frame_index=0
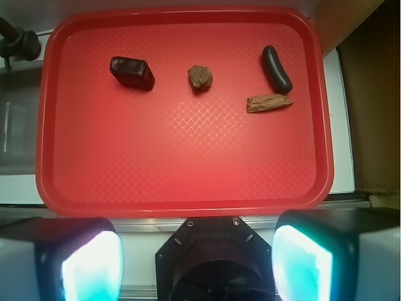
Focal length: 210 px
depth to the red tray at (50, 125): 29 centimetres.
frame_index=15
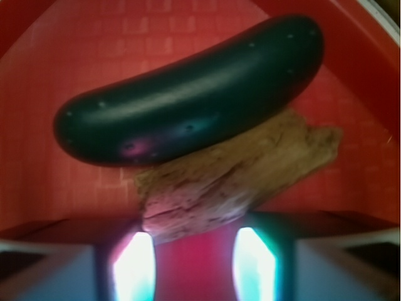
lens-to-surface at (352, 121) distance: 7 centimetres.
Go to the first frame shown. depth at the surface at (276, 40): 31 centimetres.
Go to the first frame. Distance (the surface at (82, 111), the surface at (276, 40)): 31 centimetres.
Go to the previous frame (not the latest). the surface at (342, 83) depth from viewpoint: 31 centimetres.
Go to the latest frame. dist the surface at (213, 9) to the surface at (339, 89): 5 centimetres.
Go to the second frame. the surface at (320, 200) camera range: 7 centimetres.
